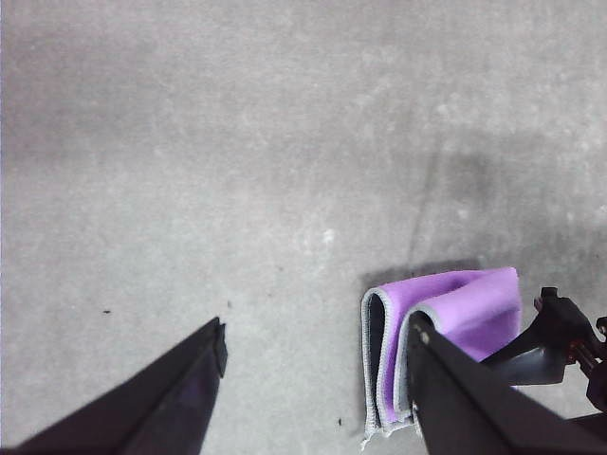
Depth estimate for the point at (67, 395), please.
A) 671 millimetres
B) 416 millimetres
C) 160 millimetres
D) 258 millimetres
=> D
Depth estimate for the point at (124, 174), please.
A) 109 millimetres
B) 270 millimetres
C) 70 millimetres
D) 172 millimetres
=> B
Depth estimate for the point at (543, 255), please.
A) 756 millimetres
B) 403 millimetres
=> B
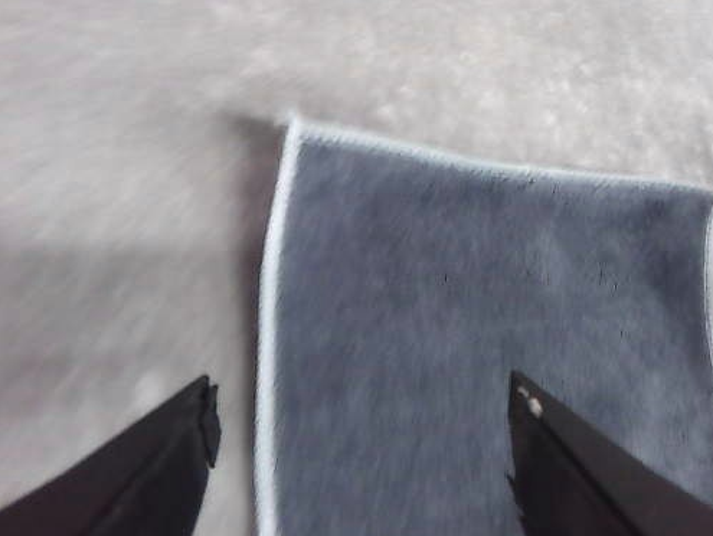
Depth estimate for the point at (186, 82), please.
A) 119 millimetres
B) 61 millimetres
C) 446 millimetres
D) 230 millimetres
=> D
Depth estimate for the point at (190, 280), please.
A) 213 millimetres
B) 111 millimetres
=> A
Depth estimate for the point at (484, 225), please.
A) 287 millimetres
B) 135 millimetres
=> A
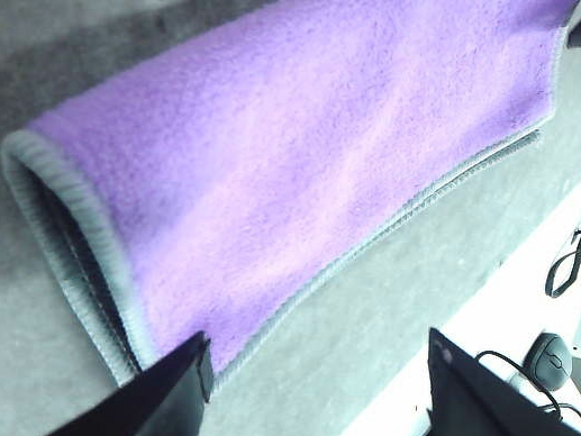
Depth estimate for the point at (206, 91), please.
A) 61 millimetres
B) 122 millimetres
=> B
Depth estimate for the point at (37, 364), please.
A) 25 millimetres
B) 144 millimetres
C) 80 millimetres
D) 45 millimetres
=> B
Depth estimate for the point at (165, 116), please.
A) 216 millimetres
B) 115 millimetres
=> B
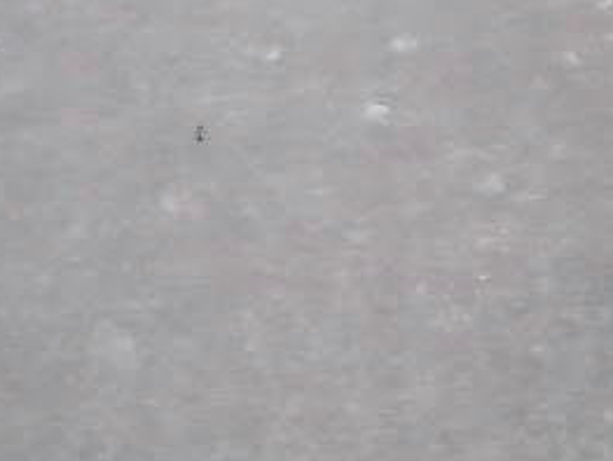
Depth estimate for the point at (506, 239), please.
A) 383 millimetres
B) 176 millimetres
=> A
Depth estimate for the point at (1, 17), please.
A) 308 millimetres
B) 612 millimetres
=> B
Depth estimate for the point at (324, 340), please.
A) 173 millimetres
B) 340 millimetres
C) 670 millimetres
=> B
